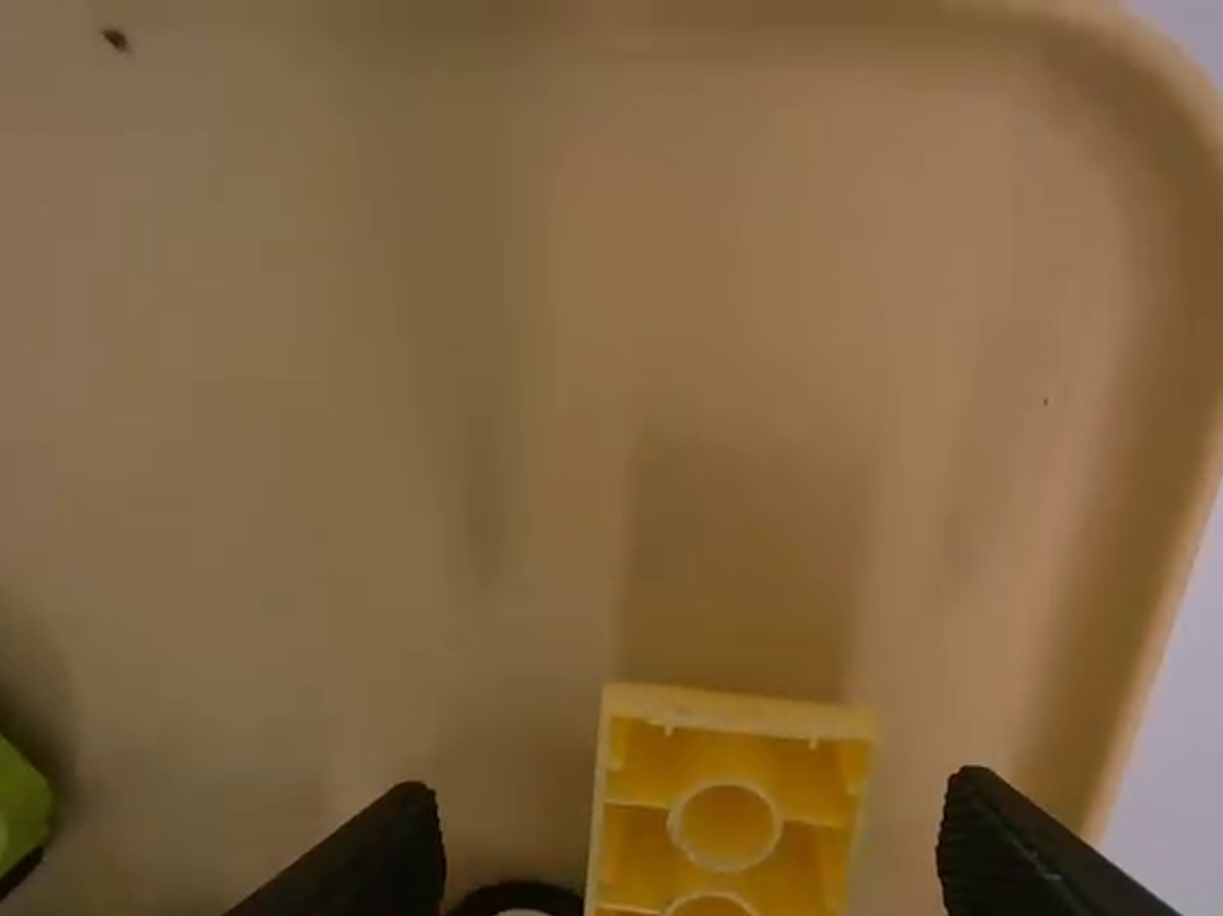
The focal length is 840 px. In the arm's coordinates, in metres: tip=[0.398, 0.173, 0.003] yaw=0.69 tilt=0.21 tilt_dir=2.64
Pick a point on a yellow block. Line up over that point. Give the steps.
Yellow block: pixel (716, 876)
Where the gripper would land: (693, 806)
Offset right in the picture ≈ 0.003 m
Offset up in the picture ≈ -0.010 m
Picture right, in the arm's axes = (cos(yaw), sin(yaw)) = (cos(0.69), sin(0.69)) = (0.771, 0.637)
Picture up, in the arm's axes = (-sin(yaw), cos(yaw)) = (-0.637, 0.771)
Move = offset right × picture right + offset up × picture up = 0.003 × (0.771, 0.637) + (-0.010) × (-0.637, 0.771) = (0.009, -0.006) m
Target = tip + move = (0.398, 0.173) + (0.009, -0.006) = (0.407, 0.167) m
Length of the move = √(0.009² + (-0.006)²) = 0.011 m
Lined up before moving (within 0.02 m)? 0.011 < 0.02, so yes
